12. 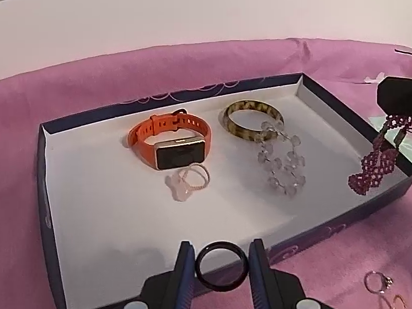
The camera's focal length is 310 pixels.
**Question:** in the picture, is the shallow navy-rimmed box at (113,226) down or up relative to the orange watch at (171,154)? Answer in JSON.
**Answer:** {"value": "down"}

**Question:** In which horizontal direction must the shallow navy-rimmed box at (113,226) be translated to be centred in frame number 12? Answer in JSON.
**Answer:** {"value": "right"}

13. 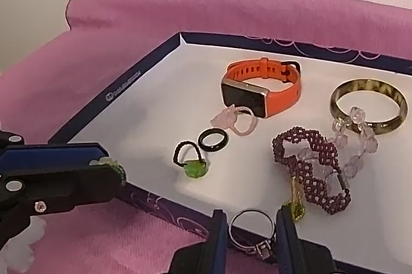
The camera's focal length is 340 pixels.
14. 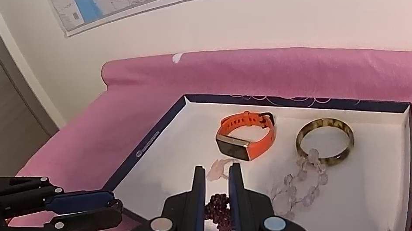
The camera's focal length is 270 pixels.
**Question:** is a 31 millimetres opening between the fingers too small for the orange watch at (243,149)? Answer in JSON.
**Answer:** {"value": true}

